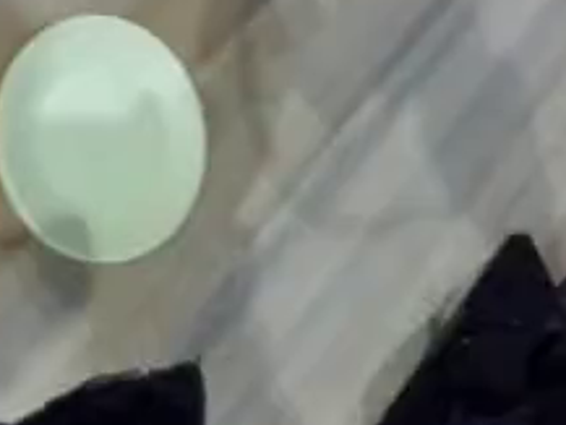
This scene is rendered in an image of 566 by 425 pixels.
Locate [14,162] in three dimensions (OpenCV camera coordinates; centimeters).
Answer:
(-11.9, -2.2, 41.8)

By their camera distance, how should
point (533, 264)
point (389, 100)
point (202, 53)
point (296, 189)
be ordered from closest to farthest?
1. point (202, 53)
2. point (296, 189)
3. point (389, 100)
4. point (533, 264)

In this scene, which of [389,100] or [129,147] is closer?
[129,147]

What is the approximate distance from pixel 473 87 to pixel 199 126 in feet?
0.76

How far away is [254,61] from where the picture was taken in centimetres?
51.9

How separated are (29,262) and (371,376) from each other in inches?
9.40

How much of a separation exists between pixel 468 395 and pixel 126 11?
1.017 ft

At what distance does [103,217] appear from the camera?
448mm

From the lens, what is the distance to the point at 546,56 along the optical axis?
69.4 centimetres

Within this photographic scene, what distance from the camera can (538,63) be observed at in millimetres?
689

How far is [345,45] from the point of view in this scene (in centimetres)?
56.5

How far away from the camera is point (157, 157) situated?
1.538 feet

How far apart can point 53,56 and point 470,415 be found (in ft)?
1.11

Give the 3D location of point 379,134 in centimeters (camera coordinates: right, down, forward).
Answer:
(5.7, -4.6, 58.3)

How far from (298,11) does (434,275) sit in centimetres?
19.0

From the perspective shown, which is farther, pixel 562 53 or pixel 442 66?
pixel 562 53

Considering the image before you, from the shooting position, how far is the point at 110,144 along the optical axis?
0.45m

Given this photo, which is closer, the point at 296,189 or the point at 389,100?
the point at 296,189

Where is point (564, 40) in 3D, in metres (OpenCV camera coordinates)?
(0.198, -0.120, 0.710)

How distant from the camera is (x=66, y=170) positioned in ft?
1.43

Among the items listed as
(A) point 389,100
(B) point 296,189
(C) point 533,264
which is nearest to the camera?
(B) point 296,189

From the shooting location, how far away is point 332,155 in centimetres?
55.7

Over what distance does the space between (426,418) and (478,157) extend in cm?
17.6
